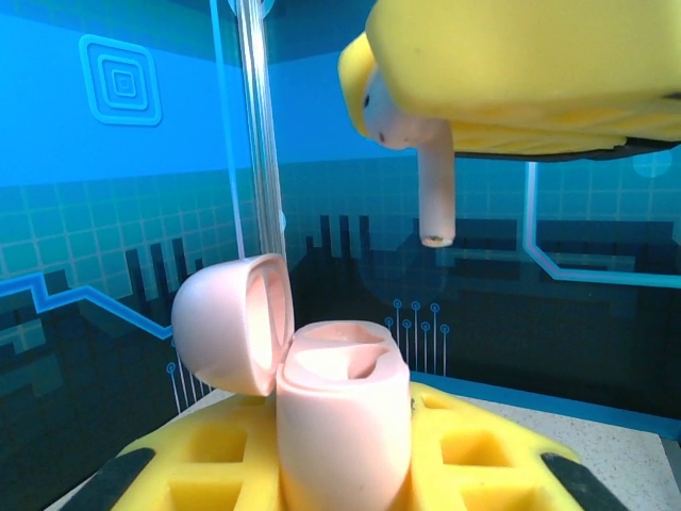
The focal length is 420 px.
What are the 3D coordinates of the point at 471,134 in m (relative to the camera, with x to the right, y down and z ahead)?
(0.021, -0.020, 0.067)

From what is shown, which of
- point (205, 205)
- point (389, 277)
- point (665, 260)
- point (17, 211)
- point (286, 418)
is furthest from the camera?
point (389, 277)

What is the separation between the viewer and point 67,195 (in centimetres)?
53.6

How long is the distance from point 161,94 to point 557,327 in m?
0.74

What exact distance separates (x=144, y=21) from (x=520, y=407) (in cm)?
84.6

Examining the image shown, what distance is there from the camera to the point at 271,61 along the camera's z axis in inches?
31.74

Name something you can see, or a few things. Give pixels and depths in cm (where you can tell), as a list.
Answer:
- pale pink charging case (343, 409): 5.6 cm
- pale pink earbud (434, 175)

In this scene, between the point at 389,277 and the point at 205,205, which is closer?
the point at 205,205

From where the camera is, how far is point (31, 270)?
50.3 cm

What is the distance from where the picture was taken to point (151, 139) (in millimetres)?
642

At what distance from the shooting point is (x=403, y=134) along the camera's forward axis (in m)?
0.07

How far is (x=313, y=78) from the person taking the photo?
2.542 ft

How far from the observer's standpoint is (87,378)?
0.57 m

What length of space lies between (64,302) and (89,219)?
0.378ft

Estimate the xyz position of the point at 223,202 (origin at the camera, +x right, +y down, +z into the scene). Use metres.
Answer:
(-0.221, -0.099, 0.784)

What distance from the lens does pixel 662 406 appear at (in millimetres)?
625

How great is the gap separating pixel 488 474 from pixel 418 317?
743mm

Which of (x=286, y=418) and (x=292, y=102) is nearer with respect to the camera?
(x=286, y=418)
